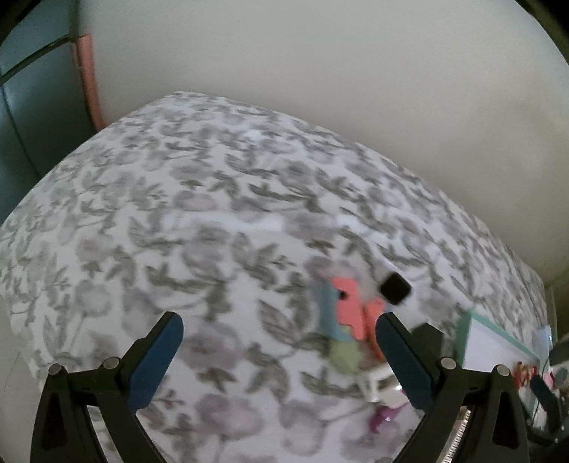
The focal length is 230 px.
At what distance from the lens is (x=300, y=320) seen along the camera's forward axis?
22.9 centimetres

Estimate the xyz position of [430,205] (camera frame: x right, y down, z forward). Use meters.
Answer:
(0.283, -0.055, 0.383)

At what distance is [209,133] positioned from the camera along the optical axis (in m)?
0.42

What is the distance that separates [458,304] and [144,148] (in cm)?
61.5

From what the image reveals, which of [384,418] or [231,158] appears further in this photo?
[231,158]

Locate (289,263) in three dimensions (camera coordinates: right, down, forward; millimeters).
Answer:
(6, 37, 270)

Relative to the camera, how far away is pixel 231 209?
307mm

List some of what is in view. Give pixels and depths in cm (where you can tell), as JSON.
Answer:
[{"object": "pink strip", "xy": [89, 77]}, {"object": "bedspread", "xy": [166, 216], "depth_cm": 28.4}, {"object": "black cube", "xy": [395, 289], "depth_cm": 23.3}, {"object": "dark cabinet", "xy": [12, 141]}]

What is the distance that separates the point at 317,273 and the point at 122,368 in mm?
231

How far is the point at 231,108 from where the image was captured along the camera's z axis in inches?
19.82

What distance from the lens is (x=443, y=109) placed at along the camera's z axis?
0.35m

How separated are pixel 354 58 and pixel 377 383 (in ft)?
1.82

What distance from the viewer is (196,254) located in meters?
0.26

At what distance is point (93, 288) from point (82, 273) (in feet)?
0.11

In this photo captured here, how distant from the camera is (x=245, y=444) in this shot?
0.14 m

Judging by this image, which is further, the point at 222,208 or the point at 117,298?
the point at 222,208

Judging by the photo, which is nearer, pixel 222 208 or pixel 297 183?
pixel 222 208

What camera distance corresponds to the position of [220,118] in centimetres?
46.5
